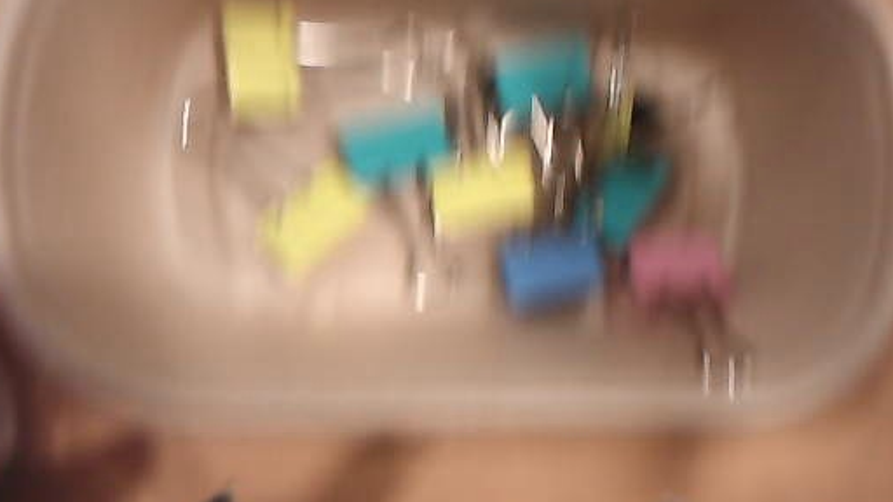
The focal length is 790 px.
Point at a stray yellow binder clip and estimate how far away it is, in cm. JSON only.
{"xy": [259, 25], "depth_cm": 18.4}
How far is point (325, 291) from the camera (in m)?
0.193
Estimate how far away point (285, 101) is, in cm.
18.3
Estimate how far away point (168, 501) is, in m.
0.193
